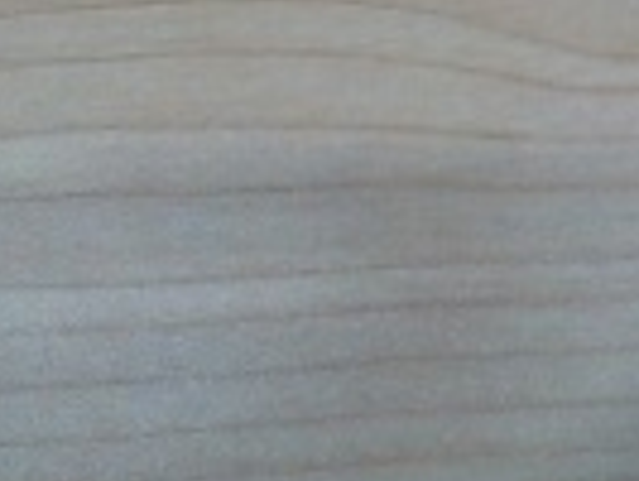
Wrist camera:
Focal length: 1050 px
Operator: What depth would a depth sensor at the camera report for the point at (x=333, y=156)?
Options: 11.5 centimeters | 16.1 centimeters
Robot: 11.5 centimeters
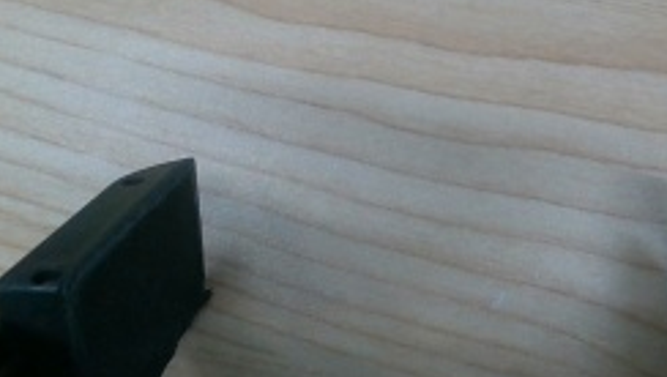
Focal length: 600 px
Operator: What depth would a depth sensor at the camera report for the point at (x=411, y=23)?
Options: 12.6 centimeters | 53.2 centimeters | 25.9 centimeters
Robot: 12.6 centimeters
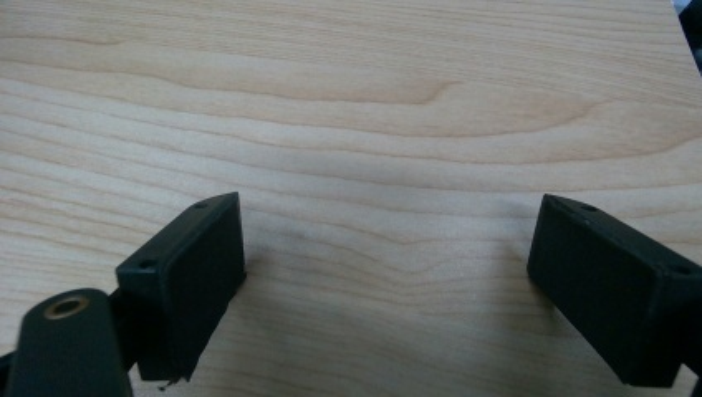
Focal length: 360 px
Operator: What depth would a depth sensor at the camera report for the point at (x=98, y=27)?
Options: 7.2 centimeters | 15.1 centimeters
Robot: 15.1 centimeters
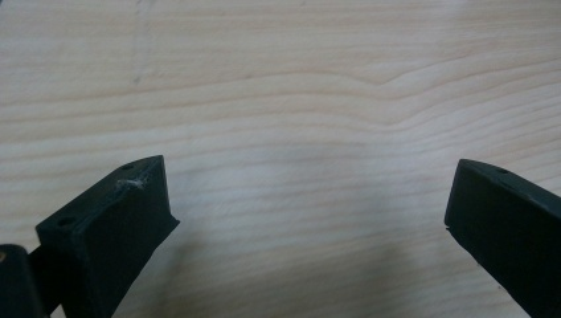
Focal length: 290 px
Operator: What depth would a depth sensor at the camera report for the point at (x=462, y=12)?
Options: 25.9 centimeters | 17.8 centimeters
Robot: 17.8 centimeters
